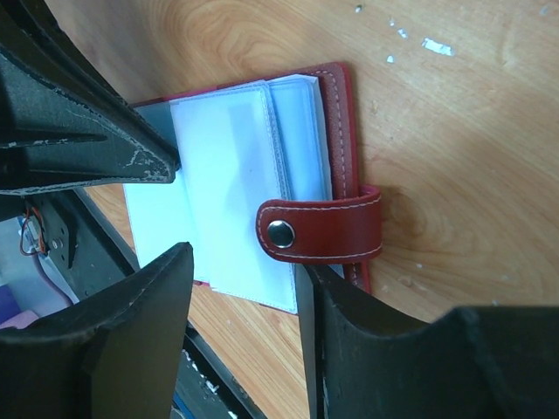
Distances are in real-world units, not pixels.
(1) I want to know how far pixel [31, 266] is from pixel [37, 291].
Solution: About 43 millimeters.
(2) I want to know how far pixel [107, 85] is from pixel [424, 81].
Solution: About 132 millimeters.
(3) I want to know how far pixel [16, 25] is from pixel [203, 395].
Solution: About 253 millimeters.
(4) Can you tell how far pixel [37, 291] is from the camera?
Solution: About 502 millimeters.
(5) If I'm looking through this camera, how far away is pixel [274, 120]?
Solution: About 135 millimeters.
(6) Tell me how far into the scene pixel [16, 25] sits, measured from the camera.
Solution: About 133 millimeters.
